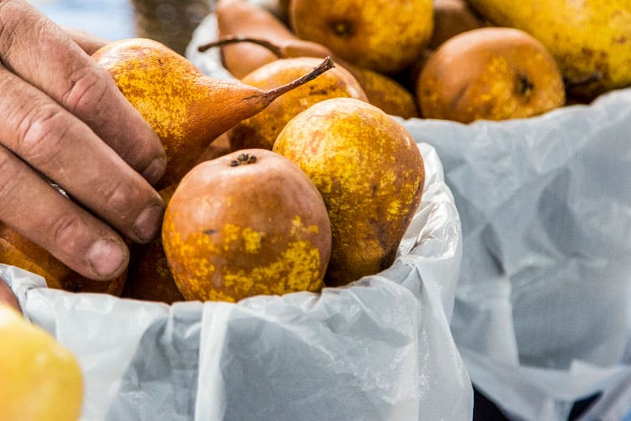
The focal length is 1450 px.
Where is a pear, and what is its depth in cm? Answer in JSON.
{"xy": [184, 98], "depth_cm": 57.6}
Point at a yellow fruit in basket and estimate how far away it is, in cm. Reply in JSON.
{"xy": [573, 9], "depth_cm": 72.2}
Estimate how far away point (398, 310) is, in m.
0.525
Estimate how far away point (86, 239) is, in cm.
52.5
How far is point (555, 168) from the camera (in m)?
0.671
